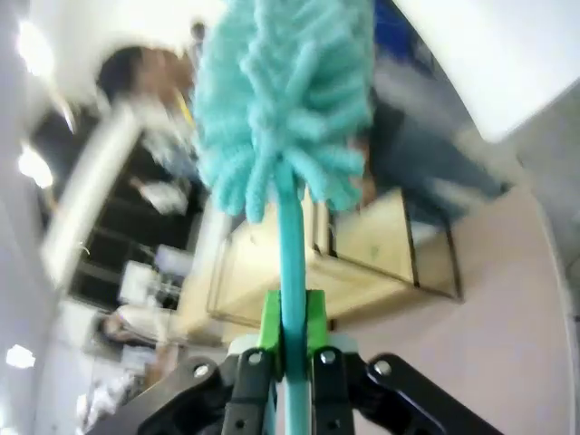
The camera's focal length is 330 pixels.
Find the depth of the spot at (118, 151). [meters] Number only.
=> 4.832
Camera distance of the teal fluffy duster at (282, 101), in meters? Number only.
=> 0.107
Need the farther of the spot at (434, 371) and the spot at (324, 139) from the camera.
=> spot at (434, 371)
